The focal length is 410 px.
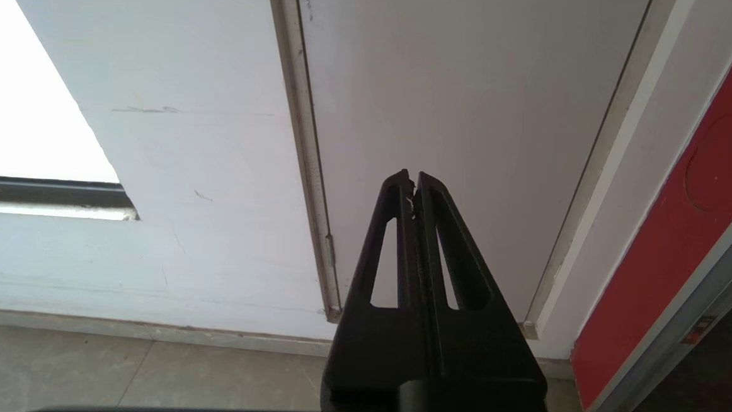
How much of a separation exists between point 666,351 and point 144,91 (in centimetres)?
103.2

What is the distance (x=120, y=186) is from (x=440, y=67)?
78.3 cm

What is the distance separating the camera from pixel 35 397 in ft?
3.916

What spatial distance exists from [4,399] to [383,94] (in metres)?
1.381

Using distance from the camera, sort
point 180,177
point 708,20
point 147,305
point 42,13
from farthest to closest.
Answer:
point 147,305
point 180,177
point 42,13
point 708,20

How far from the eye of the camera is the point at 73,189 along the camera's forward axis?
3.250 ft

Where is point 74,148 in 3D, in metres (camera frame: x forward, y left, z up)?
(0.925, 0.648, 0.127)

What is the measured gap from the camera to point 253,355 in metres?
1.253

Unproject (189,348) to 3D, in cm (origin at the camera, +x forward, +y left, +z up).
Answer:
(127.8, 54.0, -43.6)

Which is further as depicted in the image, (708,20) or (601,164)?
(601,164)

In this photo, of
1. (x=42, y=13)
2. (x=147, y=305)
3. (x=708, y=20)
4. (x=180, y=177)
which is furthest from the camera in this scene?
(x=147, y=305)

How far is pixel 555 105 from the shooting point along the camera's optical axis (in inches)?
26.51

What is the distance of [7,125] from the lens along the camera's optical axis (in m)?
0.906

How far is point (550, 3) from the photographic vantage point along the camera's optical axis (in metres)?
0.575

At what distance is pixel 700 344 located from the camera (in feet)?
2.298

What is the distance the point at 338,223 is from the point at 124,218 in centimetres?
49.3

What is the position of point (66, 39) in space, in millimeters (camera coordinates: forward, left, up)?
(673, 484, 270)

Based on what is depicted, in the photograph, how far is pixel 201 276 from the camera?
3.498ft

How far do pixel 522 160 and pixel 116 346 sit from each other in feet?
4.262

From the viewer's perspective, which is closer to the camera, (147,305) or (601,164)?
(601,164)

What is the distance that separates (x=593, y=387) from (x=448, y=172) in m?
0.613

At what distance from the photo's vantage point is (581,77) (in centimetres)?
63.8

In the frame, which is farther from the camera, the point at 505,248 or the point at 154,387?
the point at 154,387
